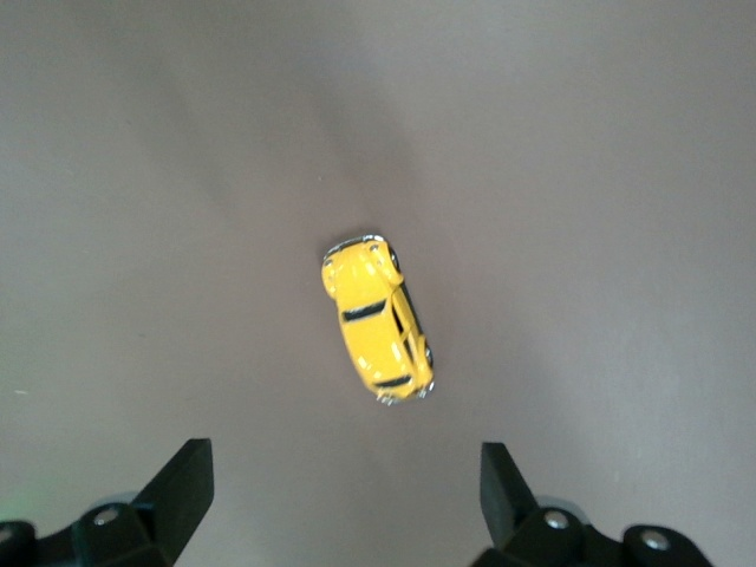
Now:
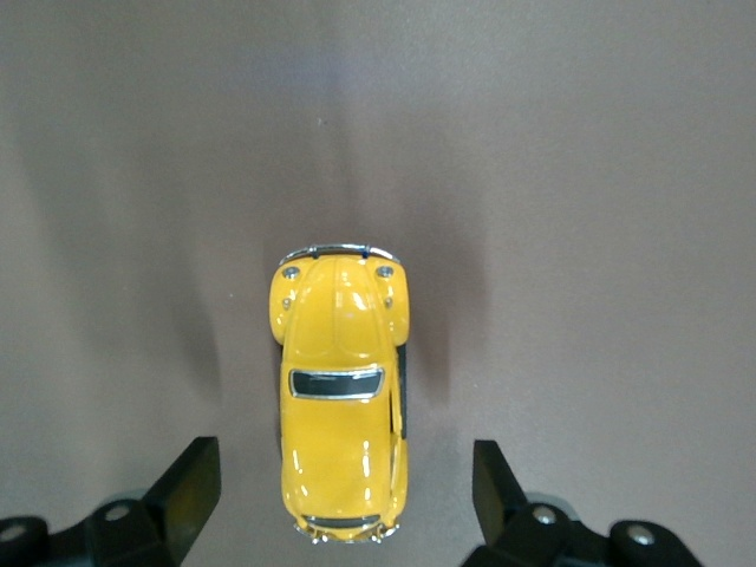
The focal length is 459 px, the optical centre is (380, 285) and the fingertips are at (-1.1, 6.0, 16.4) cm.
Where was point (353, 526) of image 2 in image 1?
[403, 383]
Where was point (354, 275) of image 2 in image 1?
[359, 254]
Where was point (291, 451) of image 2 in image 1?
[355, 351]
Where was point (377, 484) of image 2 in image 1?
[403, 358]
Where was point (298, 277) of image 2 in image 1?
[333, 263]
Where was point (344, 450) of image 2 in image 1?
[379, 344]
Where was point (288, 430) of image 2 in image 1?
[350, 341]
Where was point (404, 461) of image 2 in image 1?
[420, 345]
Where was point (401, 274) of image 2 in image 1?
[383, 246]
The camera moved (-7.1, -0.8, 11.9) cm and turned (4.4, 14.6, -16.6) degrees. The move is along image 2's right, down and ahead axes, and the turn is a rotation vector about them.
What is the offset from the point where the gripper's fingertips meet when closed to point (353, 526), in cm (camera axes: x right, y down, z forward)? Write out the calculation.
Same point in image 1: (403, 383)
Lens distortion: small
Without the rotation = (403, 383) rotated by (-4.4, -14.6, 16.6) degrees = (249, 409)
Shift in y = 409 - 526 = -117 px
Pixels from centre = 409 - 285 = 124 px
Depth = (focal length * move down - pixels from centre * move ahead) / shift = (459 * (-0.8) - 124 * 11.9) / (-117) = (-367.2 - 1475.6) / (-117) = -1842.8 / (-117) = 15.8 cm
Right of the camera = (x - centre x) * depth / focal length = (353 - 380) * 15.8 / 459 = -0.9 cm
Down from the camera = (y - centre y) * depth / focal length = (526 - 285) * 15.8 / 459 = 8.3 cm
From the fingertips = (right, down, depth) - fingertips = (-0.9, 8.3, 15.8) - (-1.1, 6.0, 16.4) = (0.2, 2.3, -0.6) cm
Is that point where the fingertips would close? no
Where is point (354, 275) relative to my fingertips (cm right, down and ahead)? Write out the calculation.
Same point in image 1: (359, 254)
Lens distortion: small
Without the rotation = (359, 254) rotated by (-4.4, -14.6, 16.6) degrees = (245, 266)
Shift in x = 245 - 354 = -109 px
Pixels from centre = 245 - 380 = -135 px
Depth = (focal length * move right - pixels from centre * move ahead) / shift = (459 * (-7.1) - (-135) * 11.9) / (-109) = (-3258.9 - (-1606.5)) / (-109) = -1652.4 / (-109) = 15.2 cm
Right of the camera = (x - centre x) * depth / focal length = (354 - 380) * 15.2 / 459 = -0.9 cm
Down from the camera = (y - centre y) * depth / focal length = (275 - 285) * 15.2 / 459 = -0.3 cm
From the fingertips = (right, down, depth) - fingertips = (-0.9, -0.3, 15.2) - (-1.1, 6.0, 16.4) = (0.2, -6.3, -1.2) cm
Is that point where the fingertips would close? no
